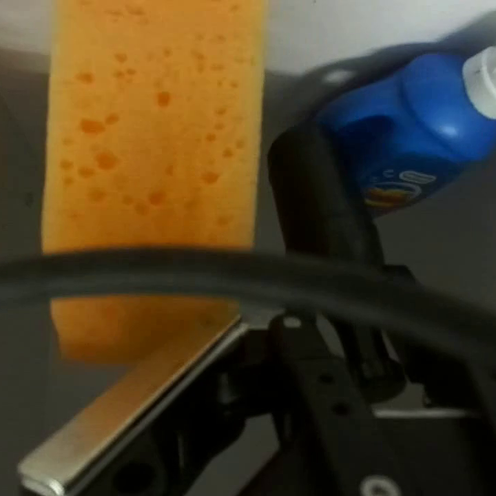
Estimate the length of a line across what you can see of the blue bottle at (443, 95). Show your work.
Physical size ~ 4.5 cm
Edge pixels: (422, 55), (478, 160)
Size in the image = sqrt((478 - 422)**2 + (160 - 55)**2) = 119 px
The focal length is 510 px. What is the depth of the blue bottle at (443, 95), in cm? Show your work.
Depth = focal length * physical size / size in the image = 510 * 4.5 / 119 = 19.3 cm
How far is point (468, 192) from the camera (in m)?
0.260
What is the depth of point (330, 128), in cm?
20.3
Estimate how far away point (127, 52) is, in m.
0.139
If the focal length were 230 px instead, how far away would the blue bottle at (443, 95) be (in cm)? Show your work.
Depth = focal length * physical size / size in the image = 230 * 4.5 / 119 = 8.7 cm
